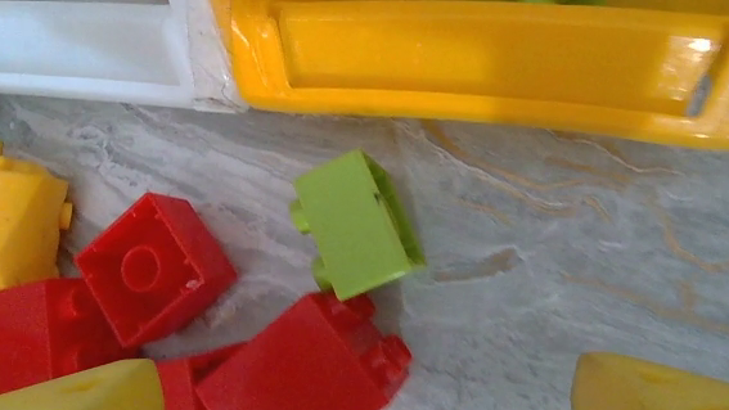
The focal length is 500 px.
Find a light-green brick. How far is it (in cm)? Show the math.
Position in the image: (358, 224)
Edge pixels: (326, 162), (378, 285)
Size in pixels = sqrt((378 - 326)^2 + (285 - 162)^2) = 134 px
Real size: about 3.2 cm
Distance from the camera = focal length * real size / size in pixels = 500 * 3.2 / 134 = 11.9 cm
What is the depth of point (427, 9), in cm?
10.7
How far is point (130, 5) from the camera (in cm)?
12.7
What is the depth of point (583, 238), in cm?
13.5
